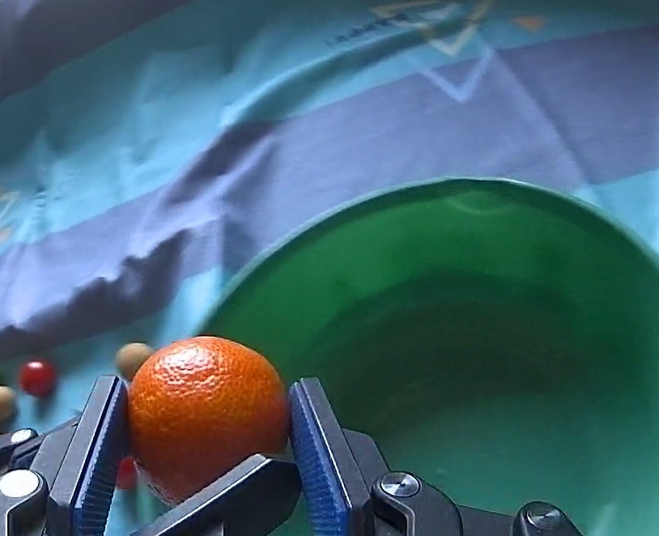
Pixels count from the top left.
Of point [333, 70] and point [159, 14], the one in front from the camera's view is point [333, 70].
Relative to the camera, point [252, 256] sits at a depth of 32 cm.
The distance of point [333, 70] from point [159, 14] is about 25 cm.
